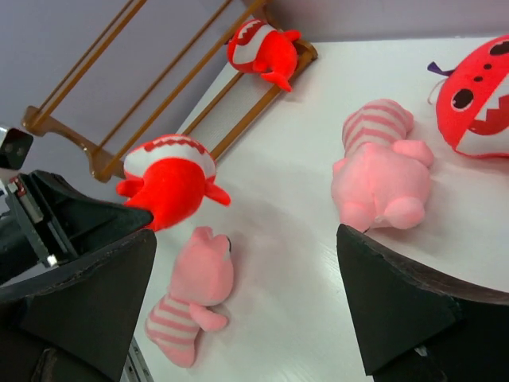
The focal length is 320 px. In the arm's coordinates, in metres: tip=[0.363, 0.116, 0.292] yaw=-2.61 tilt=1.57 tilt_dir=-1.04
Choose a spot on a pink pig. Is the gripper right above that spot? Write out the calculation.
Pink pig: at (202, 276)
Where the gripper would land: (397, 350)
Error right in the image ≈ -0.217 m
Error up in the image ≈ 0.114 m
Image right, in the arm's axes = (cos(yaw), sin(yaw)) = (cos(-2.61), sin(-2.61)) = (-0.862, -0.507)
Image up, in the arm's axes = (-sin(yaw), cos(yaw)) = (0.507, -0.862)
Move = error right * image right + error up * image up = -0.217 * (-0.862, -0.507) + 0.114 * (0.507, -0.862) = (0.245, 0.012) m
New position = tip + move = (0.363, 0.116) + (0.245, 0.012) = (0.608, 0.128) m
Distance to move = sqrt(0.245^2 + 0.012^2) = 0.245 m
Lined up (within 0.02 m)? 0.245 >= 0.02, so no
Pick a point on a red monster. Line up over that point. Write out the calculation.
Red monster: at (472, 103)
Where the gripper would land: (397, 350)
Error right in the image ≈ 0.156 m
Error up in the image ≈ 0.189 m
Image right, in the arm's axes = (cos(yaw), sin(yaw)) = (cos(-2.61), sin(-2.61)) = (-0.862, -0.507)
Image up, in the arm's axes = (-sin(yaw), cos(yaw)) = (0.507, -0.862)
Move = error right * image right + error up * image up = 0.156 * (-0.862, -0.507) + 0.189 * (0.507, -0.862) = (-0.039, -0.242) m
New position = tip + move = (0.363, 0.116) + (-0.039, -0.242) = (0.324, -0.126) m
Distance to move = sqrt((-0.039)^2 + (-0.242)^2) = 0.245 m
Already lined up (within 0.02 m)? 0.245 >= 0.02, so no
